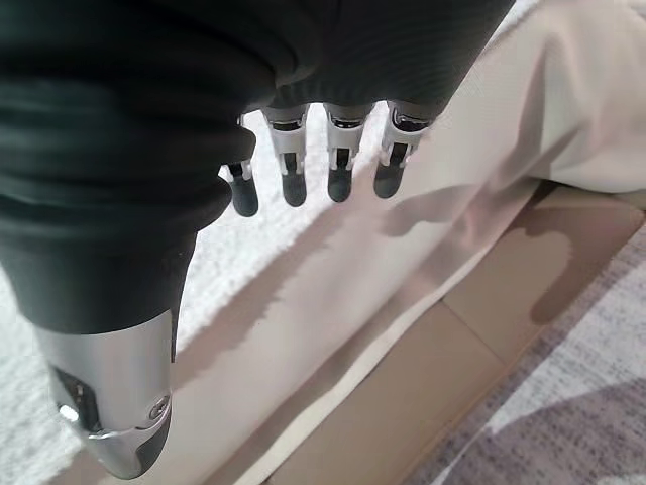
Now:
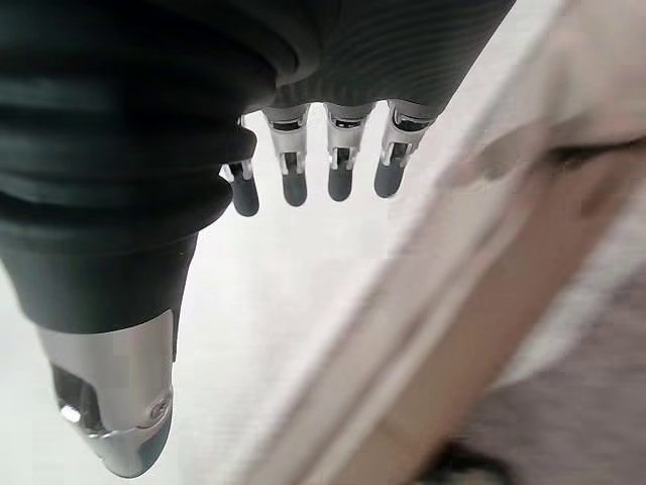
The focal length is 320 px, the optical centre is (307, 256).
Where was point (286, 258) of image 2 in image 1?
hidden
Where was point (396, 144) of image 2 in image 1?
on the gripper
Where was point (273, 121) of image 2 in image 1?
on the gripper
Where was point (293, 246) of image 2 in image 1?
hidden
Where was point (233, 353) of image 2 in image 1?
hidden
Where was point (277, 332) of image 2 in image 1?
hidden
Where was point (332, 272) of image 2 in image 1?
[258, 243]
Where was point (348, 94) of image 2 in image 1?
on the gripper
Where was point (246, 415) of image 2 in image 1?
hidden
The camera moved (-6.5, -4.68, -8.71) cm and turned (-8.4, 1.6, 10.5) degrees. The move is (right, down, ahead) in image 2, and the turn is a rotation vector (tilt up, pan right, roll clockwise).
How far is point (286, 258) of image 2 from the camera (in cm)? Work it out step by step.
Match in image 1: hidden, so can't triangulate
Depth by eye ~ 29.8 cm
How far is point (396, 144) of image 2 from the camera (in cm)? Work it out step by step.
Match in image 1: it moves with the camera, so can't triangulate
Depth by eye ~ 13.3 cm
